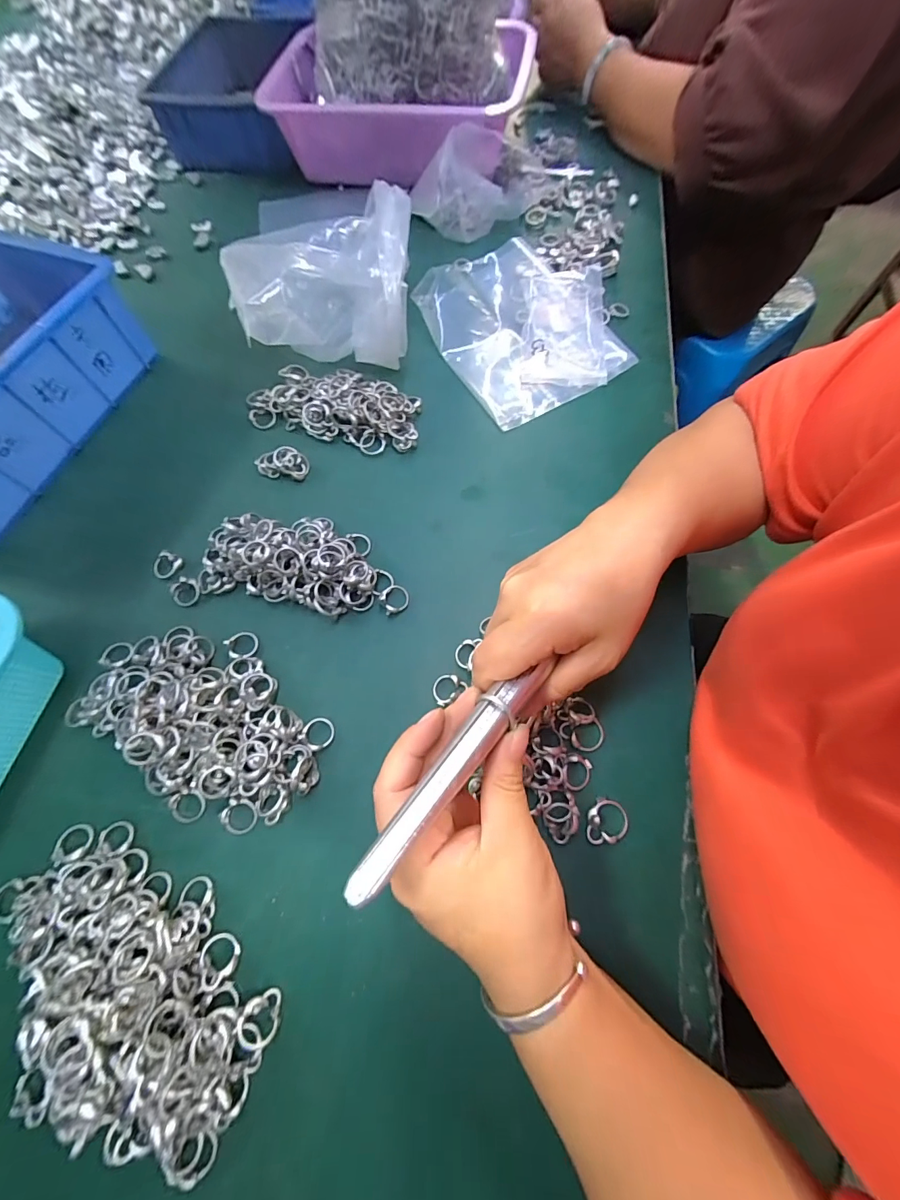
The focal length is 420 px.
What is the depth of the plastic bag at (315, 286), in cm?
39.5
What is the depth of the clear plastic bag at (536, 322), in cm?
43.1
